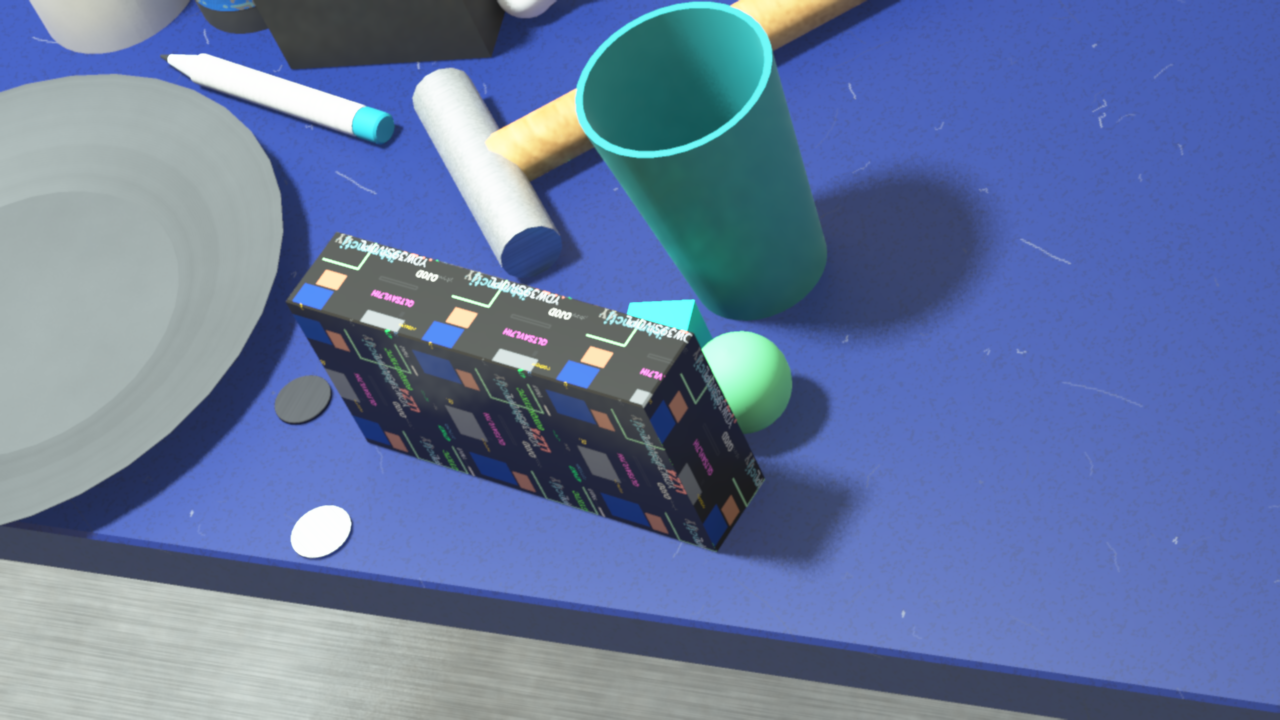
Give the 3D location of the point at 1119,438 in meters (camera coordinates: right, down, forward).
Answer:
(0.181, 0.030, 1.774)

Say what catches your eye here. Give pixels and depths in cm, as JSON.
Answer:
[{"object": "coin", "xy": [303, 400], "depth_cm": 192.1}, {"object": "cup", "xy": [722, 180], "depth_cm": 179.9}]

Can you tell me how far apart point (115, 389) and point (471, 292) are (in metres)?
0.222

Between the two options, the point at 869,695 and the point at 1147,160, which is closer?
the point at 1147,160

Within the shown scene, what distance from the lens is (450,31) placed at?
6.591 ft

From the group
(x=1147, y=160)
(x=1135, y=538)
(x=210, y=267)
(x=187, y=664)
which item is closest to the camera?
(x=1135, y=538)

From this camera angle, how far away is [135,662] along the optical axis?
283.8 centimetres

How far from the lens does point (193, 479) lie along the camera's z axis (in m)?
1.916

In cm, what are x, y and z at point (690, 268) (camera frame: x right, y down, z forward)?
(2.0, -3.6, 185.2)

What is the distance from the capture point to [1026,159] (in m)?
1.880

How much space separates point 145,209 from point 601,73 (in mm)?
277

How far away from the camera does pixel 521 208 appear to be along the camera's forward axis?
191.7 centimetres

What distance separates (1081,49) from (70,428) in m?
0.445

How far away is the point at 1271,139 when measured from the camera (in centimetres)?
184.5

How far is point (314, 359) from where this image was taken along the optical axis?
193.7cm

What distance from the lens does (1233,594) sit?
1.711 metres

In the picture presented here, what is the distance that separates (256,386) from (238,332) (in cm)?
2.4

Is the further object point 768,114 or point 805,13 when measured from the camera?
point 805,13
